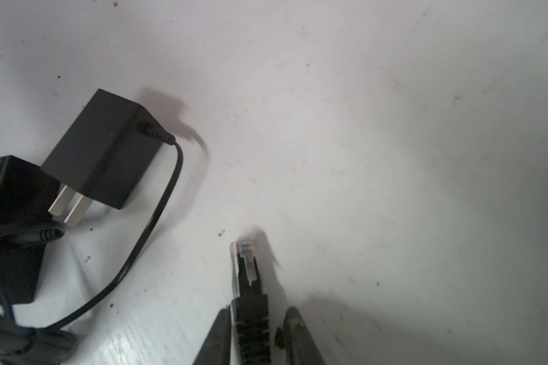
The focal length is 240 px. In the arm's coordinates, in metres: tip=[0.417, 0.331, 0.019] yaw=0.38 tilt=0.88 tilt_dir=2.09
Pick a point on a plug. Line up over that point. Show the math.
Plug: at (246, 257)
Going straight down, the gripper lands at: (255, 319)
Offset right in the picture ~ -0.004 m
Offset up in the picture ~ 0.022 m
Picture right, in the arm's axes = (cos(yaw), sin(yaw)) = (cos(0.38), sin(0.38)) = (0.929, 0.371)
Picture up, in the arm's axes = (-sin(yaw), cos(yaw)) = (-0.371, 0.929)
Move = offset right * picture right + offset up * picture up = -0.004 * (0.929, 0.371) + 0.022 * (-0.371, 0.929) = (-0.012, 0.019) m
Target = tip + move = (0.417, 0.331) + (-0.012, 0.019) = (0.405, 0.350) m
Distance to move = sqrt((-0.012)**2 + 0.019**2) = 0.022 m
Lined up before the move (within 0.02 m)? 0.022 >= 0.02, so no
